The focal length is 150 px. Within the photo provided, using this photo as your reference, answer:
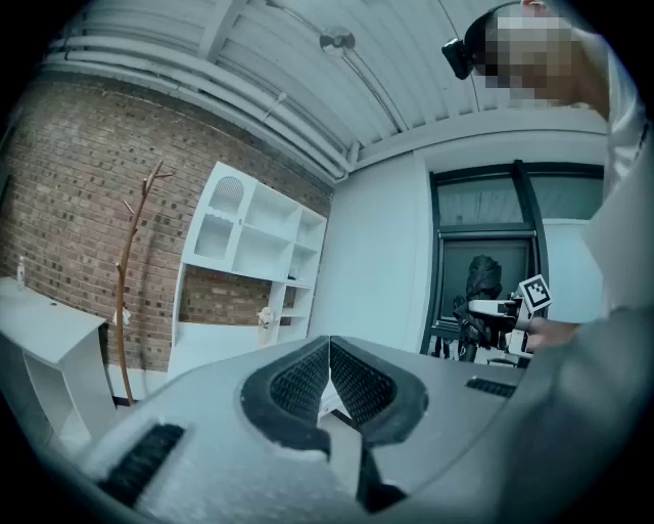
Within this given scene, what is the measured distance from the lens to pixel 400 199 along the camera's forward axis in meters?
1.277

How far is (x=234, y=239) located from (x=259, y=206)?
0.469 m

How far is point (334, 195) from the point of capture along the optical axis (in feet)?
6.287

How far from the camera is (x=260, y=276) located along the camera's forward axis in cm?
100.3

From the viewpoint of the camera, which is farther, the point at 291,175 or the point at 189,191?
the point at 291,175

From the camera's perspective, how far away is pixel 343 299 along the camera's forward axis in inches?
56.66

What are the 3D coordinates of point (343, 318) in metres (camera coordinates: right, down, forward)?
(0.163, 0.534, 1.386)

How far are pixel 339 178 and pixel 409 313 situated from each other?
1567 mm

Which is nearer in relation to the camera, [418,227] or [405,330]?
[405,330]

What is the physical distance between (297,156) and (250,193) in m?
0.933

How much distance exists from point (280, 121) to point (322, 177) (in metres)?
0.829

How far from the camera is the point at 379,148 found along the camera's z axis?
1423mm

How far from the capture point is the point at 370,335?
1172mm

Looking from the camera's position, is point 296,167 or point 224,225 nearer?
point 224,225

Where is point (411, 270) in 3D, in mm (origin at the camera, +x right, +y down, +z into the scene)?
(643, 69, 1084)

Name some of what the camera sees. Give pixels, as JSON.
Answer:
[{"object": "dark-framed window", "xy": [460, 259]}]

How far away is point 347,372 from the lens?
0.270 ft

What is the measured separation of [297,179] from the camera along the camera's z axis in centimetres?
155.8
